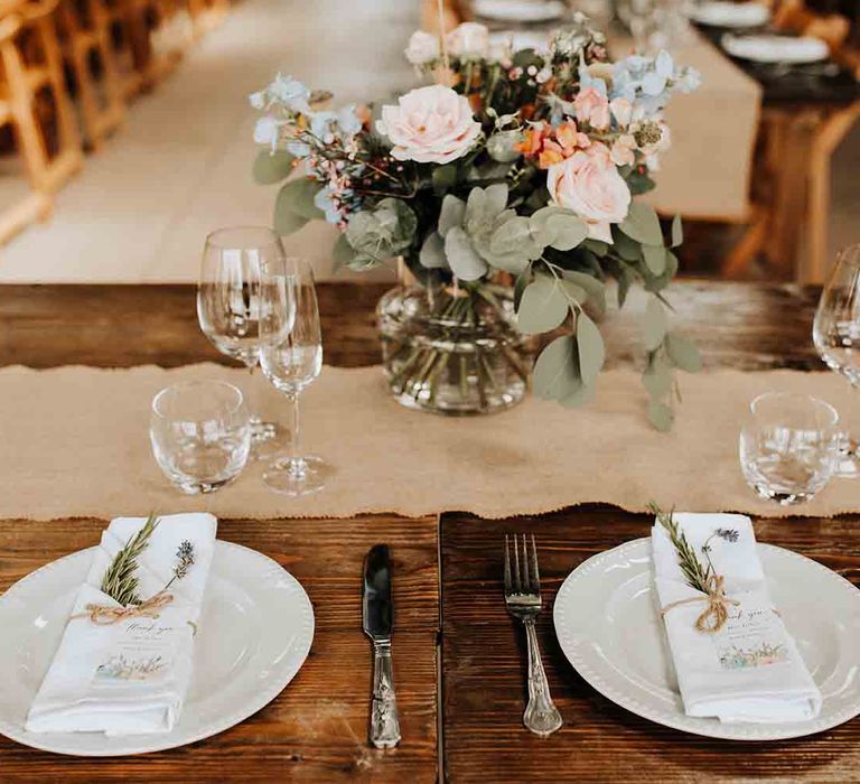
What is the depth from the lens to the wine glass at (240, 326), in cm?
115.6
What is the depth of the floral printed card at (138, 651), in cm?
84.3
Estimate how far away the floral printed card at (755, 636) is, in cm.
86.5
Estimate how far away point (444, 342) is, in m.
1.289
